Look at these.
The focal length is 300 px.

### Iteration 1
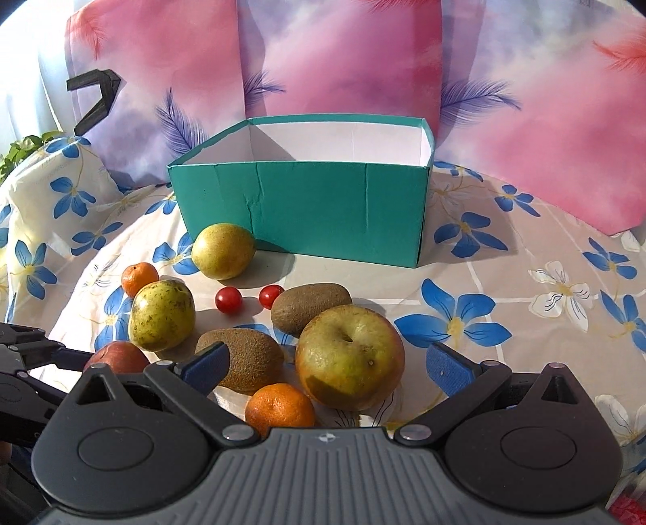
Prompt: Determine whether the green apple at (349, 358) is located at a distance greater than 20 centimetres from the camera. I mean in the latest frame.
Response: No

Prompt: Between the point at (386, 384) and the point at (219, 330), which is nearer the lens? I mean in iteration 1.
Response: The point at (386, 384)


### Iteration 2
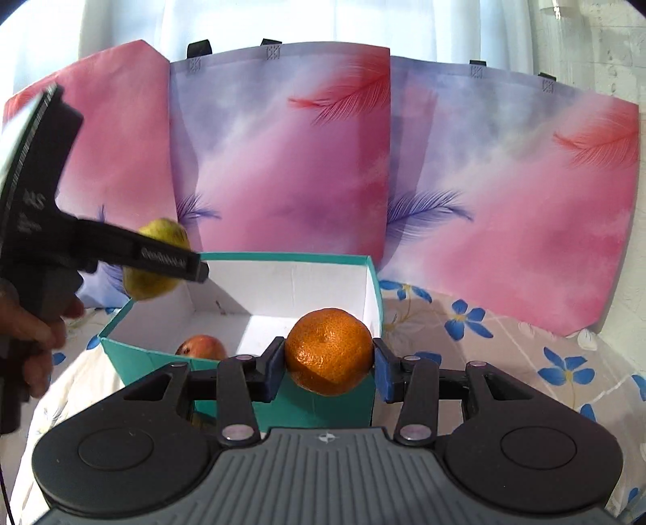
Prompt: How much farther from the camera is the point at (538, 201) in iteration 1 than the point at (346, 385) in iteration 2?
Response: 28.5 centimetres

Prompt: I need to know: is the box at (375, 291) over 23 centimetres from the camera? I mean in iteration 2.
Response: Yes

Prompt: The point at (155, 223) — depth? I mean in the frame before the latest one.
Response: About 41.6 centimetres

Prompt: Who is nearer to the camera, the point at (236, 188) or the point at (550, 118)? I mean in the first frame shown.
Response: The point at (236, 188)

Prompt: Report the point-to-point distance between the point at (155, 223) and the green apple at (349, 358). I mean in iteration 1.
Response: About 39.9 centimetres

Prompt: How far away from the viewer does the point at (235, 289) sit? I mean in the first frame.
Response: About 26.9 centimetres

